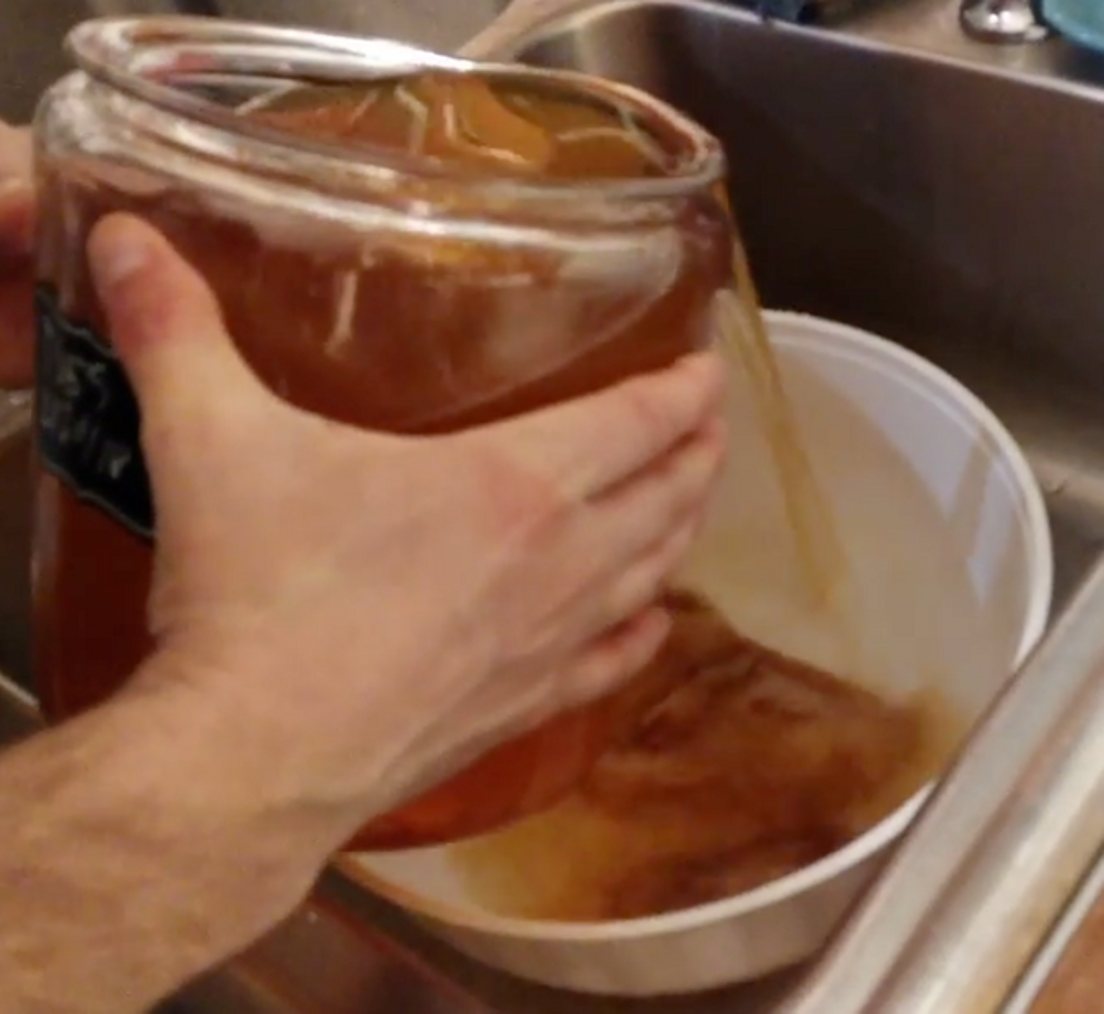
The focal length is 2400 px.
The segment joining the glass jar at (338, 316) and the white plastic bowl at (994, 571) has a length of 0.33 m.
As the crow flies, point (1082, 126) to the bowl rim at (889, 823) is 0.30 m.
The actual distance between point (90, 223) and point (142, 513) is close to 0.07 m.
The camera's distance to the white plastic bowl comes out to 0.82 m.
In camera coordinates, the bowl rim at (889, 823) has a depth of 0.66 m.
Seen from the camera, the glass jar lies at a depth of 0.56 m.
In camera coordinates, point (142, 513) has a depth of 0.58 m.
